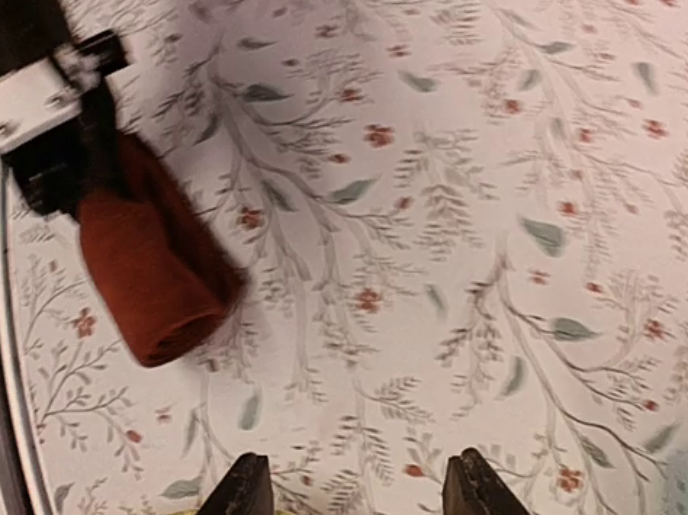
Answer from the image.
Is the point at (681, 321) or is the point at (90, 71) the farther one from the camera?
The point at (681, 321).
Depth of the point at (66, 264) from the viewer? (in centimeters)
30.2cm.
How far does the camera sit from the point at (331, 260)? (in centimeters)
29.2cm.
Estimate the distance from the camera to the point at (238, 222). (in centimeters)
30.1cm.
